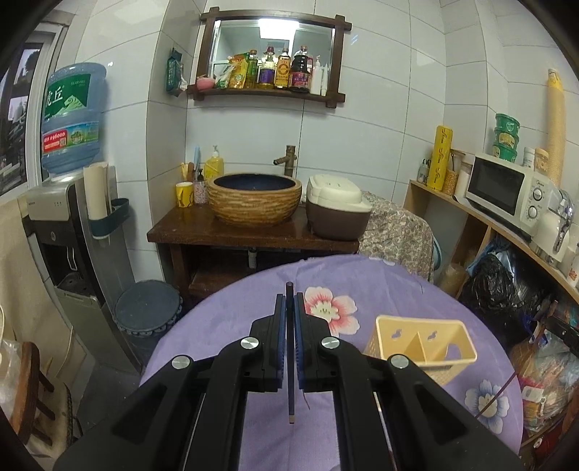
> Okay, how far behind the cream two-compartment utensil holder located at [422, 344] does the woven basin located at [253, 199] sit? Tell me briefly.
Estimated 0.466 m.
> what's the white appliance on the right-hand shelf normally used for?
heating up food
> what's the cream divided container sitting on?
It's on a table covered with a purple flowered cloth.
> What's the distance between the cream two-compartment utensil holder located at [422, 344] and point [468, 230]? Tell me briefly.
Around 1.008 m.
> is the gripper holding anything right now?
Yes, it has a thin dark stick held upright between its fingers.
